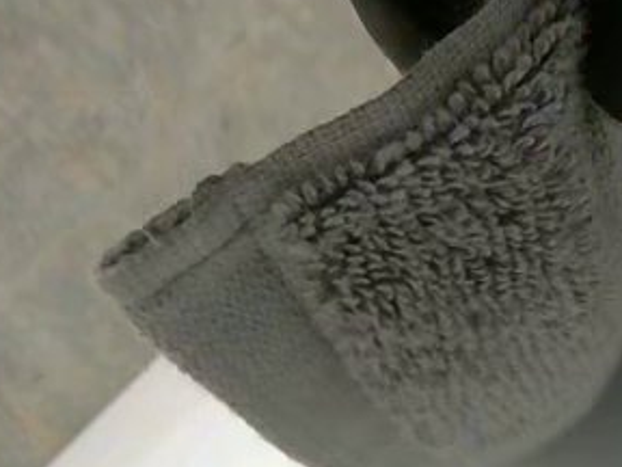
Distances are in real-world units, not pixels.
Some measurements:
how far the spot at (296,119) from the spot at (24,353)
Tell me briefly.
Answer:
They're about 0.280m apart.
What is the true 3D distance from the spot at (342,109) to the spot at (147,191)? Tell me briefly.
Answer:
That's roughly 0.175m.
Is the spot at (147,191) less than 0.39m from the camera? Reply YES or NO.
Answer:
NO
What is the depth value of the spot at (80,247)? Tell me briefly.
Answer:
Close to 0.697m.
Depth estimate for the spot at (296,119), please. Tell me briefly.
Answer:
It's 0.730m away.
